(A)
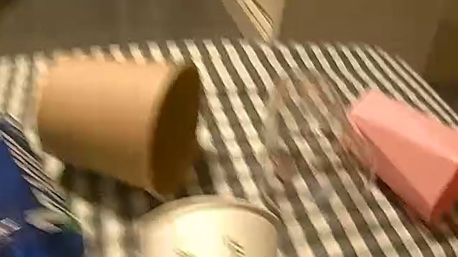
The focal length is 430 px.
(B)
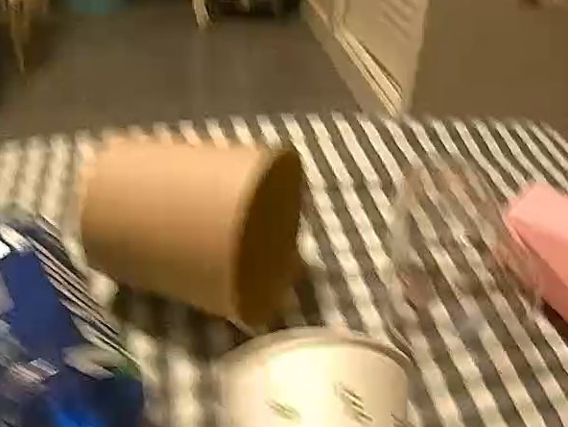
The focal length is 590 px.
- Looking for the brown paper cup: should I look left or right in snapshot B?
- left
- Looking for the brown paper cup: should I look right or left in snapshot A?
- left
